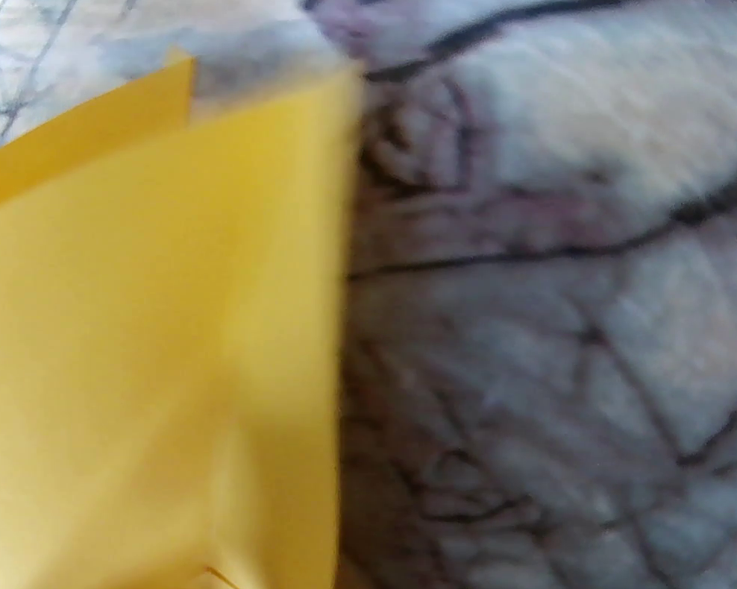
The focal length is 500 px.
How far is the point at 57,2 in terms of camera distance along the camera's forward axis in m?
0.100

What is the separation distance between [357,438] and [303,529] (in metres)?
0.018

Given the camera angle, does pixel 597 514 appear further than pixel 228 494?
No

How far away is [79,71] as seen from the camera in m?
0.097

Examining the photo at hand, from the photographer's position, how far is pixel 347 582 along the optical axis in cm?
8.1

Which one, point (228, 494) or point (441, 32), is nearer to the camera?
point (441, 32)

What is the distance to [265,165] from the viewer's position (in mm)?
65

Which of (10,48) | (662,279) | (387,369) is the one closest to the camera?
(662,279)

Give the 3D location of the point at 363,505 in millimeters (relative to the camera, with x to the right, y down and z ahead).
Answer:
(0, 33, 75)

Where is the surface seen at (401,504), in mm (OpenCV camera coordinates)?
(6, 31, 71)

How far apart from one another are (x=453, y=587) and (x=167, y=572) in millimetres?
62

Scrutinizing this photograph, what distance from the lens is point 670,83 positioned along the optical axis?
0.135 feet

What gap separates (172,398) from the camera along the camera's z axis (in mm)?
74

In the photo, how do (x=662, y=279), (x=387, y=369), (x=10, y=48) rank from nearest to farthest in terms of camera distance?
(x=662, y=279) → (x=387, y=369) → (x=10, y=48)

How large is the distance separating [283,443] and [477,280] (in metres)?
0.038

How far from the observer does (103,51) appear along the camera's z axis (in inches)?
3.56

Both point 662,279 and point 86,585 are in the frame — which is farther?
point 86,585

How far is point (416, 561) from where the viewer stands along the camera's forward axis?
7.1 cm

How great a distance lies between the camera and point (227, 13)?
7.0 cm

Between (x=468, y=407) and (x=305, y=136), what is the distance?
0.041 metres

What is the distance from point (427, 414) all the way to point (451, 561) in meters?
0.025

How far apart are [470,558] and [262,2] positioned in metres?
0.090

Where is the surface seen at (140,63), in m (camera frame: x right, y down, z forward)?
(-0.043, -0.047, 0.084)
